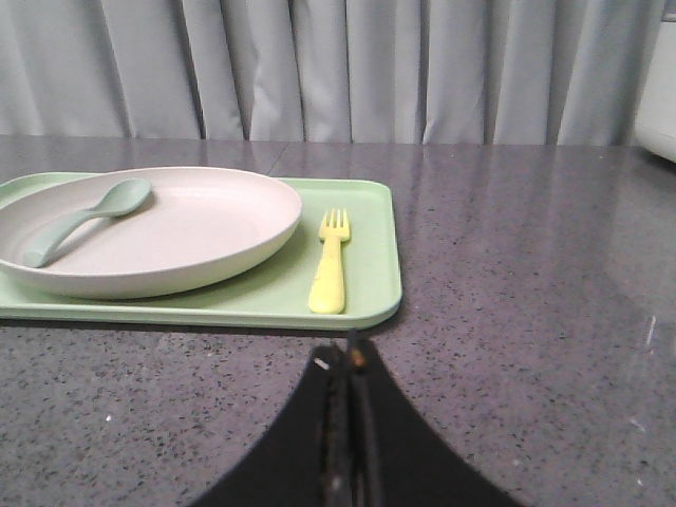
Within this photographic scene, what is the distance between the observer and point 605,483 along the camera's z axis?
0.673 feet

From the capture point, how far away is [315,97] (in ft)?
2.408

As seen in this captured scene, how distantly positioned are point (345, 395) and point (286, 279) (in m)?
0.270

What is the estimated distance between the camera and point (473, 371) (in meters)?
0.268

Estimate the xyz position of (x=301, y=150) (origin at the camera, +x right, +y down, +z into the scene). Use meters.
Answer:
(-0.045, -0.123, 0.707)

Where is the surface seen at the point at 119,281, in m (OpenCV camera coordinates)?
(-0.122, 0.023, 0.296)

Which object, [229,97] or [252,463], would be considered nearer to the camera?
[252,463]

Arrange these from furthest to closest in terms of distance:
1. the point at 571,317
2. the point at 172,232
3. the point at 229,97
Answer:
the point at 229,97 > the point at 172,232 > the point at 571,317

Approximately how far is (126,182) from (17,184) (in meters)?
0.134

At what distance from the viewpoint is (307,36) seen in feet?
2.311

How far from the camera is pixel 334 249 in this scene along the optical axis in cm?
38.7

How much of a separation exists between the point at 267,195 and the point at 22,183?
26.6 centimetres

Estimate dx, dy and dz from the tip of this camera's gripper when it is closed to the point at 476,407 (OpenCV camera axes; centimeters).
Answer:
(6.3, 4.6, 12.8)

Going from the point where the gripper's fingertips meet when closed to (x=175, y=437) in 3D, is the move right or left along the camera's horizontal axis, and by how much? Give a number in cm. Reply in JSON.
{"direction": "left", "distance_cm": 7.2}

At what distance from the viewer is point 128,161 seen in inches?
25.41

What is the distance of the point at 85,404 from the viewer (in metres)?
0.246

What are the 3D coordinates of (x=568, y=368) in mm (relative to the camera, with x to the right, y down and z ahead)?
(121, 66, 271)

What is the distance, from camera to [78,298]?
1.059 ft

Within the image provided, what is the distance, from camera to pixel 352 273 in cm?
36.5

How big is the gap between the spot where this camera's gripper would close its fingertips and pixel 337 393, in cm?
2.7

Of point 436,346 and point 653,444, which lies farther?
point 436,346

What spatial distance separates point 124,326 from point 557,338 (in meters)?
0.249

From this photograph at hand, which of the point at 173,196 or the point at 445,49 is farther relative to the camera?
the point at 445,49

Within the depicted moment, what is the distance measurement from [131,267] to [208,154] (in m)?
0.337

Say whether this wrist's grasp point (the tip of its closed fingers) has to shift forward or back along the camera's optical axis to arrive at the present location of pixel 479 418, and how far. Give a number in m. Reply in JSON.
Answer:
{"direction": "forward", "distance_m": 0.120}

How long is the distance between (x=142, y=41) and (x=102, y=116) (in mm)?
127

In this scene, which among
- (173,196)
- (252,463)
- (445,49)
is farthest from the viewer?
(445,49)
